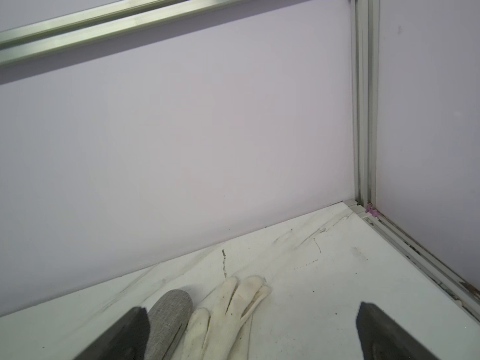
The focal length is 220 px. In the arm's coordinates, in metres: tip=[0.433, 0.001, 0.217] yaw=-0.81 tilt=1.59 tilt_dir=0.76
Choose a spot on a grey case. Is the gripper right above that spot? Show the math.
Grey case: at (167, 316)
Going straight down, the gripper lands: below the picture
Error right in the picture ≈ -0.156 m
Error up in the picture ≈ 0.140 m
Picture right, in the arm's axes = (cos(yaw), sin(yaw)) = (cos(-0.81), sin(-0.81)) = (0.689, -0.724)
Picture up, in the arm's axes = (-sin(yaw), cos(yaw)) = (0.724, 0.689)
Move = error right × picture right + error up × picture up = -0.156 × (0.689, -0.724) + 0.140 × (0.724, 0.689) = (-0.006, 0.209) m
Goal = tip + move = (0.433, 0.001) + (-0.006, 0.209) = (0.427, 0.210) m
Distance to move = √((-0.006)² + 0.209²) = 0.209 m
Lined up (within 0.02 m)? 0.209 ≥ 0.02, so no
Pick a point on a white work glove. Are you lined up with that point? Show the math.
White work glove: at (229, 323)
Going straight down, the gripper lands: below the picture
Error right in the picture ≈ -0.072 m
Error up in the picture ≈ 0.126 m
Picture right, in the arm's axes = (cos(yaw), sin(yaw)) = (cos(-0.81), sin(-0.81)) = (0.689, -0.724)
Picture up, in the arm's axes = (-sin(yaw), cos(yaw)) = (0.724, 0.689)
Move = error right × picture right + error up × picture up = -0.072 × (0.689, -0.724) + 0.126 × (0.724, 0.689) = (0.042, 0.139) m
Goal = tip + move = (0.433, 0.001) + (0.042, 0.139) = (0.475, 0.140) m
Distance to move = √(0.042² + 0.139²) = 0.145 m
Lined up (within 0.02 m)? 0.145 ≥ 0.02, so no
